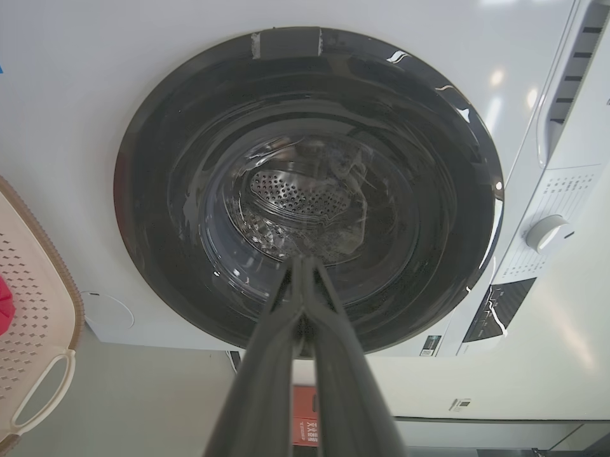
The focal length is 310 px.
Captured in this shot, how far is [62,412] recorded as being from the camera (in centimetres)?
56.9

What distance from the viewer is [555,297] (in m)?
0.602

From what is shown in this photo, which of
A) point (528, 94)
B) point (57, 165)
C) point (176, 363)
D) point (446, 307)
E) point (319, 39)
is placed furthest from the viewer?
point (176, 363)

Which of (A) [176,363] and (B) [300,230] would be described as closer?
(B) [300,230]

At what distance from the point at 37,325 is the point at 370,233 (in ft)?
1.649

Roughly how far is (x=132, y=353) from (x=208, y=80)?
75.3 centimetres

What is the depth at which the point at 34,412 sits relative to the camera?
1.298ft

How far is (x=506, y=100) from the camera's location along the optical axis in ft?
1.142

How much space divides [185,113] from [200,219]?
151 mm

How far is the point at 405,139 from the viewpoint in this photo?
0.356 metres

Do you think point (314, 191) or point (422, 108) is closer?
point (422, 108)

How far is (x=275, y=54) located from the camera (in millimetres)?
299

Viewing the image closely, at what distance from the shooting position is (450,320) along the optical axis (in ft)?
1.862

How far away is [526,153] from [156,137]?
18.04 inches

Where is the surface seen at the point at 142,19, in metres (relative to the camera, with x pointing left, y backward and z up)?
(0.167, -0.318, 0.214)

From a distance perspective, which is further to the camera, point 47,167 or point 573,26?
point 47,167

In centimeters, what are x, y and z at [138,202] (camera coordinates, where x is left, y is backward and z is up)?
(21.3, -39.5, 3.4)

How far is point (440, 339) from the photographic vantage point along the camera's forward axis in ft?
1.972

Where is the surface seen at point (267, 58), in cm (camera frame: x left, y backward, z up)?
(3.6, -30.1, 16.2)

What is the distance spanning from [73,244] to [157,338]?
0.246m

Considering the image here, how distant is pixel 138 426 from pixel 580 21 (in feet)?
3.853

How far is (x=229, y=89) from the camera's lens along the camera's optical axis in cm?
32.5

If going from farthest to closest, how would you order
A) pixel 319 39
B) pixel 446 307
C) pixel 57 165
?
pixel 446 307 → pixel 57 165 → pixel 319 39
